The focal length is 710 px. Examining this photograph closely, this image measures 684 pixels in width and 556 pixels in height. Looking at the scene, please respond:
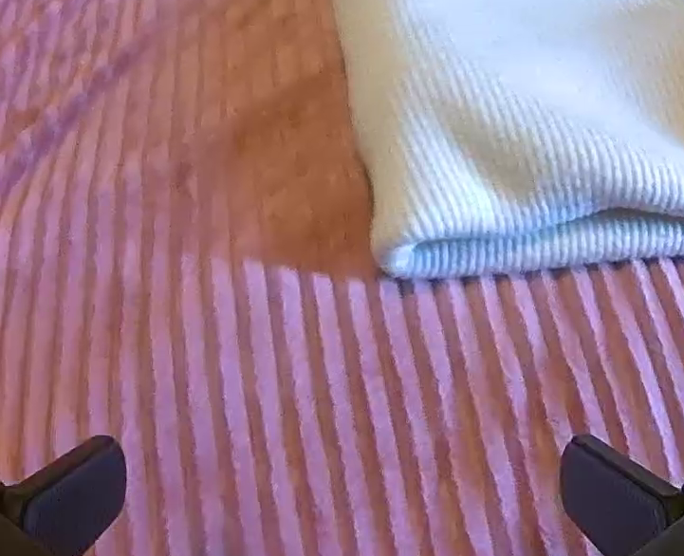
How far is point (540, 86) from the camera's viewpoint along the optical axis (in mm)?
245

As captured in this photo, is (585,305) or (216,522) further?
(585,305)

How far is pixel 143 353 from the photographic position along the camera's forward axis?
0.249 metres

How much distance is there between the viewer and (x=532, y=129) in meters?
0.233

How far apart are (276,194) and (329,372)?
81mm

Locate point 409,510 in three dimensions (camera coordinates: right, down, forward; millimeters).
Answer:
(21, 73, 216)

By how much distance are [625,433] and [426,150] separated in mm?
117

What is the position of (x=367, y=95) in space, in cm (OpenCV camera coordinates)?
(0.9, -6.7, 25.6)

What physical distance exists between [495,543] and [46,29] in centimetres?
35.2

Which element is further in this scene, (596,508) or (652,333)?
(652,333)

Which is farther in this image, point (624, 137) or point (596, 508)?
point (624, 137)

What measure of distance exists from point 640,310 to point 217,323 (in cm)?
15.4

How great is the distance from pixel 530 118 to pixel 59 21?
0.283 metres

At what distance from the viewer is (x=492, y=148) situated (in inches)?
9.32

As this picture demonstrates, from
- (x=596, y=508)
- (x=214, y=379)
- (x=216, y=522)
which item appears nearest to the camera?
(x=596, y=508)

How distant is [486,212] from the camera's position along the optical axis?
236 millimetres

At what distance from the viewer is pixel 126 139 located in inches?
12.37

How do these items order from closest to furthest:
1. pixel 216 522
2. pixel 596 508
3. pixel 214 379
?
pixel 596 508, pixel 216 522, pixel 214 379

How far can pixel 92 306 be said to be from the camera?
264mm

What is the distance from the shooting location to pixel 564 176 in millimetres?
232

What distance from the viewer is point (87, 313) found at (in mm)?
261

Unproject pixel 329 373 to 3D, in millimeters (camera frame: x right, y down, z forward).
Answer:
(-4, 33, 244)

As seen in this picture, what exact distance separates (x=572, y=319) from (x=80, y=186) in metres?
0.211
